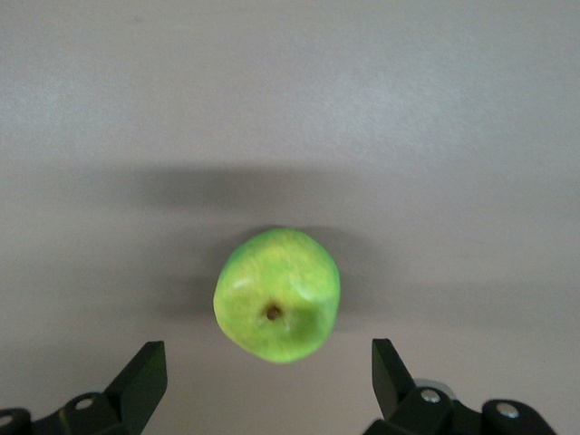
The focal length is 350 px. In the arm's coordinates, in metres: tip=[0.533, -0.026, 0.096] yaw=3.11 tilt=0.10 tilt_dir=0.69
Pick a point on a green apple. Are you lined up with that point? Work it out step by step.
Green apple: at (276, 298)
Going straight down, the gripper lands at: (277, 313)
Offset right in the image ~ 0.000 m
Offset up in the image ~ 0.010 m
Image right, in the arm's axes = (cos(yaw), sin(yaw)) = (cos(3.11), sin(3.11)) = (-1.000, 0.032)
Image up, in the arm's axes = (-sin(yaw), cos(yaw)) = (-0.032, -1.000)
Move = offset right * image right + offset up * image up = 0.000 * (-1.000, 0.032) + 0.010 * (-0.032, -1.000) = (0.000, -0.010) m
Goal = tip + move = (0.533, -0.026) + (0.000, -0.010) = (0.533, -0.036) m
Length of the move = sqrt(0.000**2 + (-0.010)**2) = 0.010 m
Lined up (within 0.02 m)? 0.010 < 0.02, so yes
